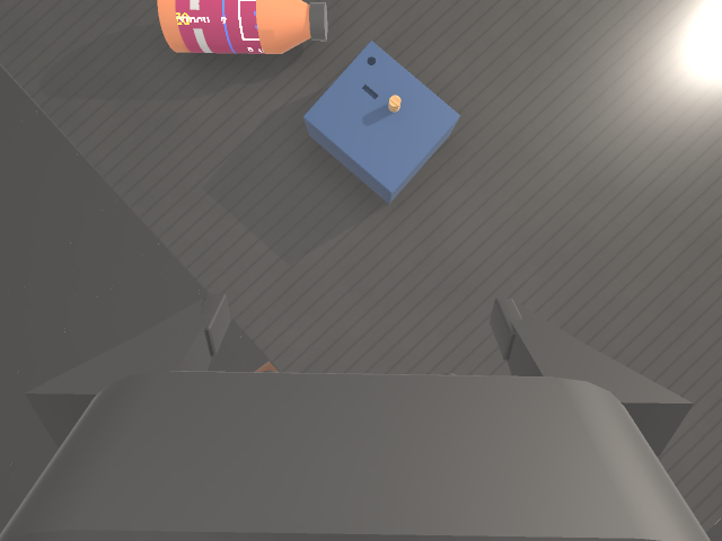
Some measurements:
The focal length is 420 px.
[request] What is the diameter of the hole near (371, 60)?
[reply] 0.8 centimeters
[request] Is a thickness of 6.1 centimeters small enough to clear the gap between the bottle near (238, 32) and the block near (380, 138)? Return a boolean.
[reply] False
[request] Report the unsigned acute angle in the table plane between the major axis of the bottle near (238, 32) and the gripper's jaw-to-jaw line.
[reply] 1°
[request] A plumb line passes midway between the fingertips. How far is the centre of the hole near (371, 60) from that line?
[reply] 20.0 centimeters
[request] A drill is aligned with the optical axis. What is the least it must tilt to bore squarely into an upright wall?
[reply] 87°
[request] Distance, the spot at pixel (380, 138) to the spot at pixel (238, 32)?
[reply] 15.4 centimeters
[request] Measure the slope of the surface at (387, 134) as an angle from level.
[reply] 0°
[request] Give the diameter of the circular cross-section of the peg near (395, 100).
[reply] 1.0 centimeters
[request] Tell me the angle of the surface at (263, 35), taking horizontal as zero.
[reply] 58°
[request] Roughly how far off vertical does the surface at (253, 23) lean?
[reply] 53°
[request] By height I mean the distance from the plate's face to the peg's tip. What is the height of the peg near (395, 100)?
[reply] 1.0 centimeters
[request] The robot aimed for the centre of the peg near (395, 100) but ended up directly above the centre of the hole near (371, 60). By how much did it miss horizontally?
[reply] 4.4 centimeters
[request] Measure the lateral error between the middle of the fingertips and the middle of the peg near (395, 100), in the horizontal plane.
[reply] 16.3 centimeters
